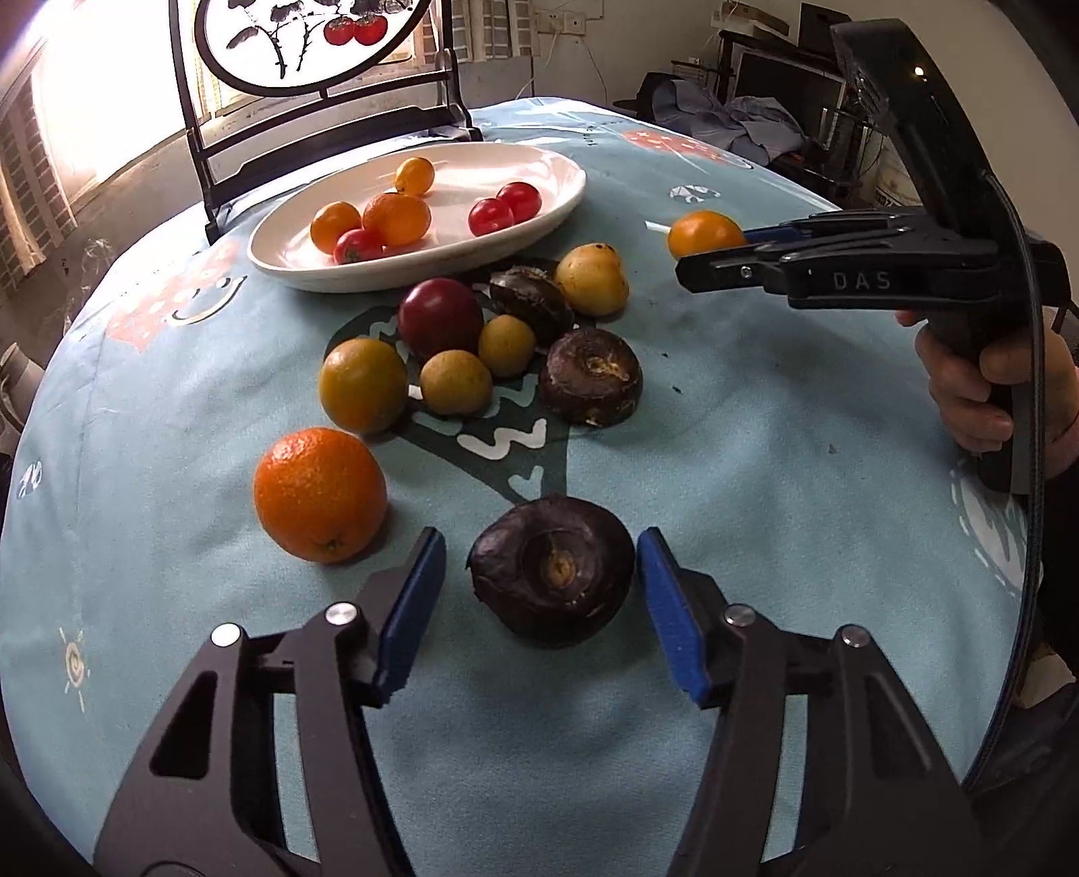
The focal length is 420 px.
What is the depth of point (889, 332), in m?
0.204
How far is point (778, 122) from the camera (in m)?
0.847
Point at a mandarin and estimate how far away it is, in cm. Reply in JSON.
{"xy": [320, 492], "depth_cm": 10.7}
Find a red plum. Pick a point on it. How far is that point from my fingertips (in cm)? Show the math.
Where the fingertips would meet: at (539, 536), depth ≈ 13.1 cm
Red plum: at (438, 316), depth ≈ 16.8 cm
Ahead = object depth - fingertip depth = 16.8 - 13.1 = 3.7 cm
Right of the fingertips ≈ -4.3 cm
Down from the fingertips ≈ -8.2 cm
Distance = √(ahead² + right² + down²) = √(3.7² + (-4.3)² + (-8.2)²) = 10.0 cm
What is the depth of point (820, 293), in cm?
10.8
